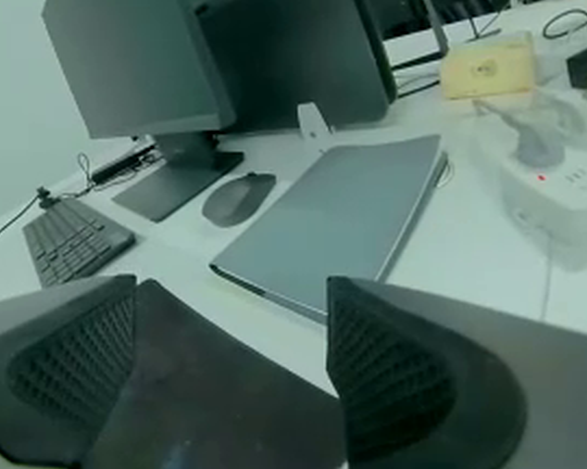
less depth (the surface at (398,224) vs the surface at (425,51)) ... surface at (398,224)
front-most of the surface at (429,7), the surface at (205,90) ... surface at (205,90)
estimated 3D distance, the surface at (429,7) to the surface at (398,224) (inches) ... 16.9
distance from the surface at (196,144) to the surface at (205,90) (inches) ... 8.8
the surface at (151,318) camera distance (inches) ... 11.0
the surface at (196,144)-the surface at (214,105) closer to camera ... surface at (214,105)
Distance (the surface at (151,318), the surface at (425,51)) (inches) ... 30.0
